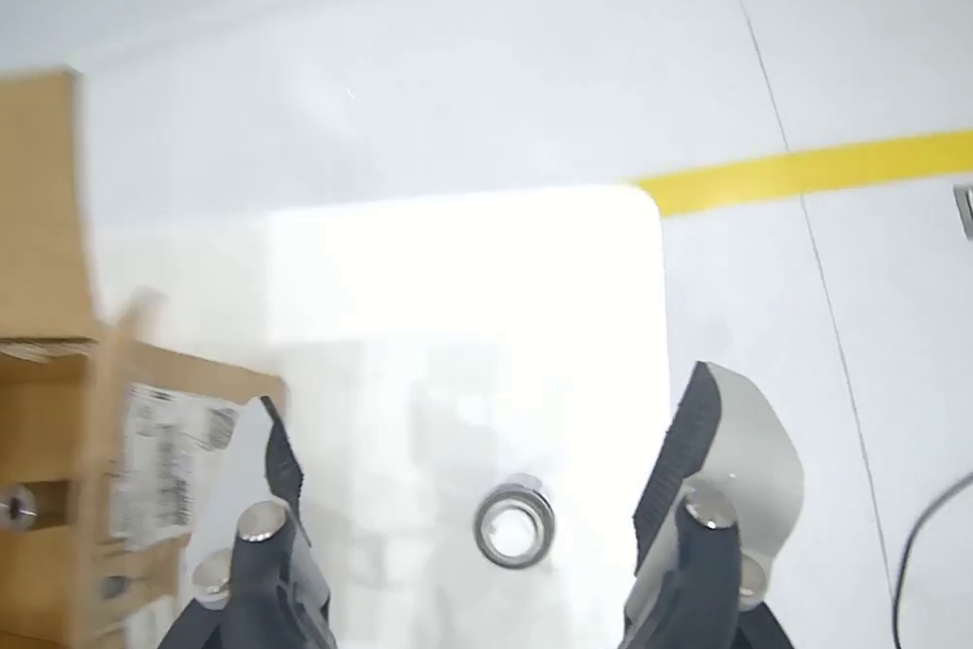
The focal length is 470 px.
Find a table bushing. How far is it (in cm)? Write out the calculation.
Position in the image: (518, 532)
Endpoints: (495, 488), (533, 564)
Apparent size = √((533 - 495)² + (564 - 488)²) = 85 px
Physical size ≈ 4.1 cm
Distance = focal length × physical size / apparent size = 470 × 4.1 / 85 = 22.7 cm
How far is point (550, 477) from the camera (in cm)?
33.4
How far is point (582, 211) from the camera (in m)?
0.36
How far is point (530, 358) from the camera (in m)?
0.35
